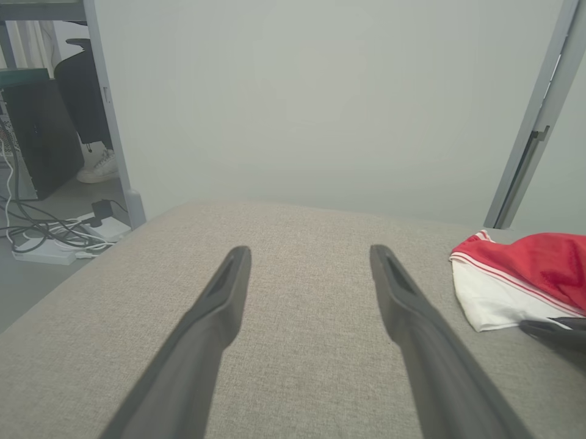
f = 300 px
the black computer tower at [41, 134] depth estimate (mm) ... 1372
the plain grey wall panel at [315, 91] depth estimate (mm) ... 672
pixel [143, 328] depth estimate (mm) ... 263
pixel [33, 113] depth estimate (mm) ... 1313
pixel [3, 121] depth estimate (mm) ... 1179
